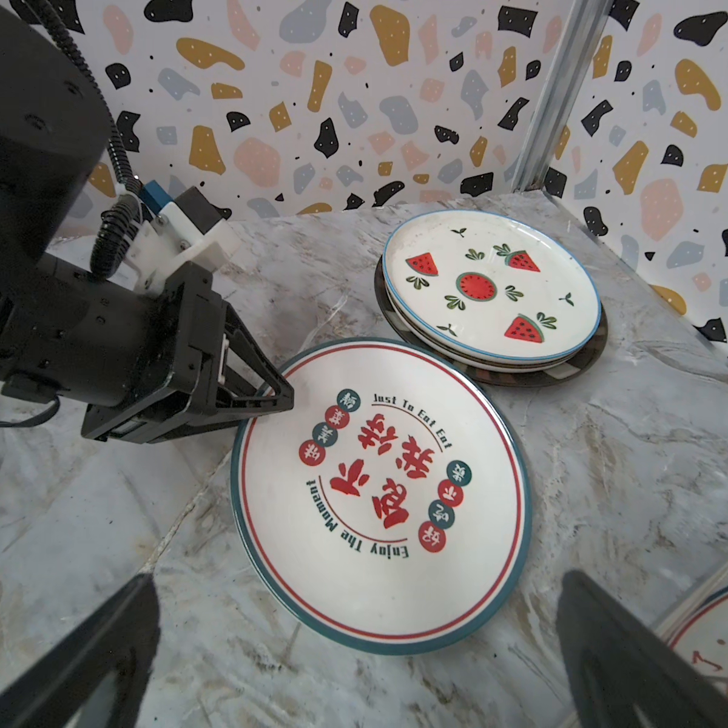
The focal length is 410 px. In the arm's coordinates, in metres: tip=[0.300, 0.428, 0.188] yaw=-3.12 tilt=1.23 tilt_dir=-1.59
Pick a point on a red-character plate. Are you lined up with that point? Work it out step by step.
Red-character plate: at (383, 494)
Spot straight below the gripper: (326, 697)
Gap right in the image ≈ 0.034 m
Gap up in the image ≈ 0.102 m
Image right, in the arm's axes = (cos(yaw), sin(yaw)) = (cos(-3.12), sin(-3.12)) = (-1.000, -0.022)
Image up, in the arm's axes = (-sin(yaw), cos(yaw)) = (0.022, -1.000)
Move = gap right × image right + gap up × image up = 0.034 × (-1.000, -0.022) + 0.102 × (0.022, -1.000) = (-0.032, -0.103) m
New position = tip + move = (0.300, 0.428) + (-0.032, -0.103) = (0.268, 0.325) m
Distance to move = √((-0.032)² + (-0.103)²) = 0.108 m
Lined up (within 0.02 m)? 0.108 ≥ 0.02, so no
